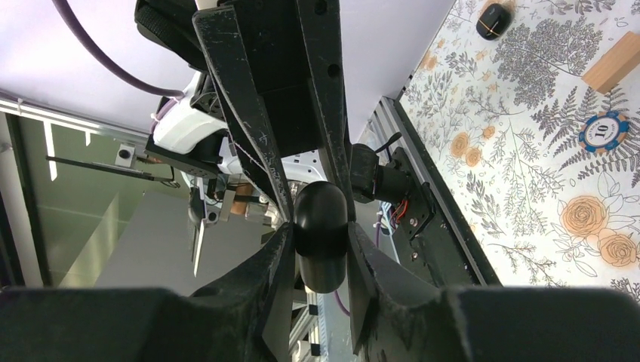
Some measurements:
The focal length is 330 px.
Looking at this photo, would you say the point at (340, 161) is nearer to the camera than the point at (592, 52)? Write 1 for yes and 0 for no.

1

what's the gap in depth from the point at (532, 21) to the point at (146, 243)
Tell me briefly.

Close to 1.934 metres.

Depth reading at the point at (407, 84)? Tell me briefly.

0.738 metres, roughly.

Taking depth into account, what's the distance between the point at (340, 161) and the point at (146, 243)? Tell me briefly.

Straight line: 2.574 metres.

